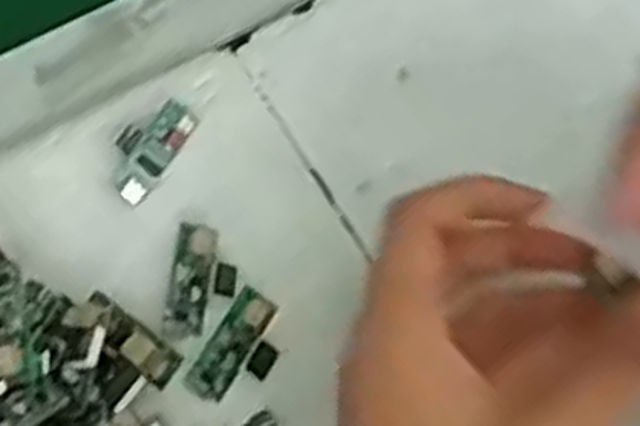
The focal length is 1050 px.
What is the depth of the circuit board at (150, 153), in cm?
38.7
